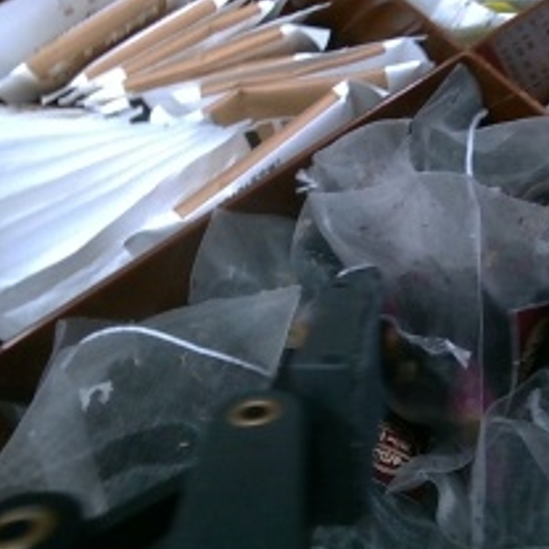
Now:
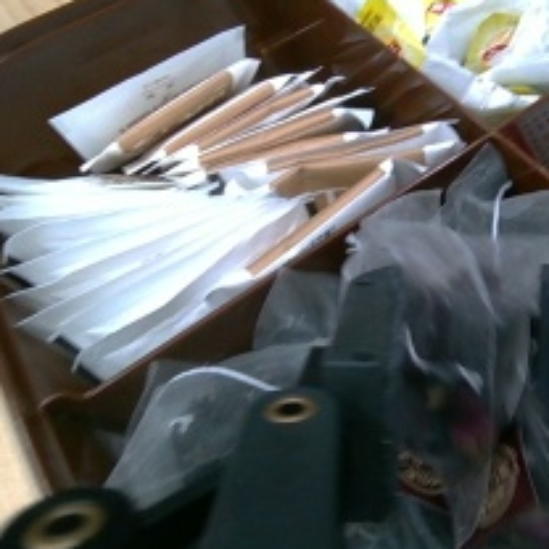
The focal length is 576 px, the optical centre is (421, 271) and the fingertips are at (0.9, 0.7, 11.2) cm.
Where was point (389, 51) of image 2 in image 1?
out of view
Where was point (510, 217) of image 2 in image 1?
[487, 151]
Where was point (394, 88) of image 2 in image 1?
[356, 7]
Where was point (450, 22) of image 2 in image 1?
out of view
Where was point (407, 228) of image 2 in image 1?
[370, 164]
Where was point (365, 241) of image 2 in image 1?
[319, 179]
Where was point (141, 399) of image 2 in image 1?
[48, 364]
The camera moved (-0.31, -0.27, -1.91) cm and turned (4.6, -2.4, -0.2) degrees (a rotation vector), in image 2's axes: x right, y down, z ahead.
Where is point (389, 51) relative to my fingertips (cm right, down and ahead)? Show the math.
Match in image 1: out of view, so can't triangulate
Depth ≈ 17.6 cm
Right of the camera = (x − centre x) × depth ÷ focal length = (389 − 421) × 17.6 ÷ 576 = -1.0 cm
Down from the camera = (y − centre y) × depth ÷ focal length = (51 − 271) × 17.6 ÷ 576 = -6.7 cm
From the fingertips = (right, down, depth) − fingertips = (-1.0, -6.7, 17.6) − (0.9, 0.7, 11.2) = (-1.9, -7.4, 6.4) cm
If I closed now, would that point be between the fingertips? no
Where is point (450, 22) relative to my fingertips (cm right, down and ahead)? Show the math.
Match in image 1: out of view, so can't triangulate
Depth ≈ 18.0 cm
Right of the camera = (x − centre x) × depth ÷ focal length = (450 − 421) × 18.0 ÷ 576 = 0.9 cm
Down from the camera = (y − centre y) × depth ÷ focal length = (22 − 271) × 18.0 ÷ 576 = -7.8 cm
From the fingertips = (right, down, depth) − fingertips = (0.9, -7.8, 18.0) − (0.9, 0.7, 11.2) = (0.0, -8.5, 6.8) cm
If I closed now, would that point be between the fingertips? no
